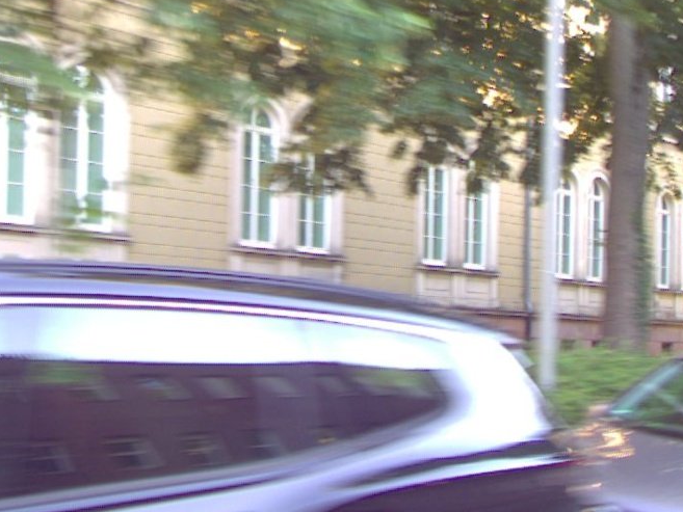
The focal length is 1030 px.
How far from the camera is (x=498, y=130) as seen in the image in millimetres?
16221

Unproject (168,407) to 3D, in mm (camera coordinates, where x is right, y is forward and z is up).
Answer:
(-571, 3330, -479)

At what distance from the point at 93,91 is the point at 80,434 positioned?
2.10 metres

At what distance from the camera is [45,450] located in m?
3.44

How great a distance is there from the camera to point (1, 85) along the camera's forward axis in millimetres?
5700

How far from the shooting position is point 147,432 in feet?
11.7

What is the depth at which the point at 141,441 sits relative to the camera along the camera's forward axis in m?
3.53

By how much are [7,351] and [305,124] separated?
10477 mm

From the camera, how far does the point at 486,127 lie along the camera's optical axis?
16260 mm

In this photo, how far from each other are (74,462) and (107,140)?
17595mm

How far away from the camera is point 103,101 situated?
5.47 metres

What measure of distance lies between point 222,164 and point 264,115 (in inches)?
649

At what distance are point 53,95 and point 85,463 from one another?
2545 mm

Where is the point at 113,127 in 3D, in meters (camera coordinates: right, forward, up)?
(-4.60, 20.66, 2.47)

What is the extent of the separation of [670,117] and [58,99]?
8602 millimetres

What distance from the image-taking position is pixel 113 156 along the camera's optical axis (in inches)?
810

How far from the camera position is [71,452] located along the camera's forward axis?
3.74 meters

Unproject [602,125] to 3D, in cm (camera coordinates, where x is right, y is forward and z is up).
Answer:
(339, 1401, 162)
